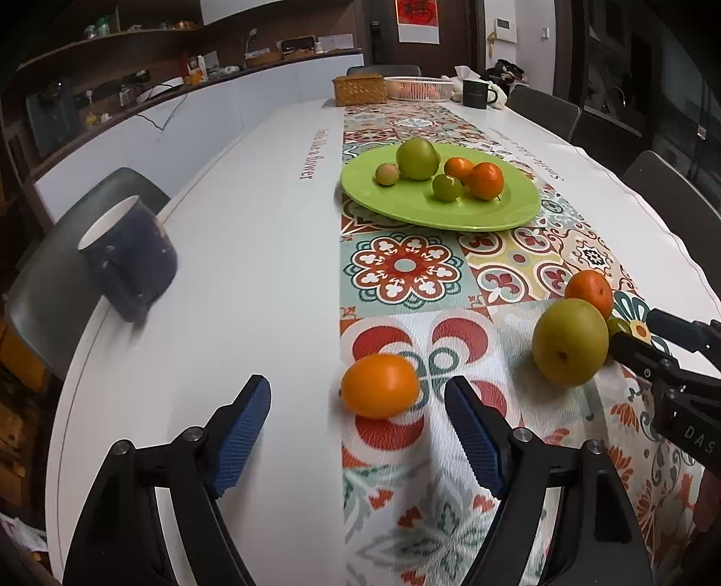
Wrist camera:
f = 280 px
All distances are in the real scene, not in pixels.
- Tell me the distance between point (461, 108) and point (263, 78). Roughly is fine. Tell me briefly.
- Roughly 146 cm.
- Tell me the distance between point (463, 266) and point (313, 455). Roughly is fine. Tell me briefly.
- Roughly 17 cm.
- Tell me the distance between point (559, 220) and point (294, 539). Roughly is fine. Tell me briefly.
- Roughly 36 cm.
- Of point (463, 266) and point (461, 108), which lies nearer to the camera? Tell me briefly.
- Point (463, 266).
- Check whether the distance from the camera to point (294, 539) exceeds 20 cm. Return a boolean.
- false
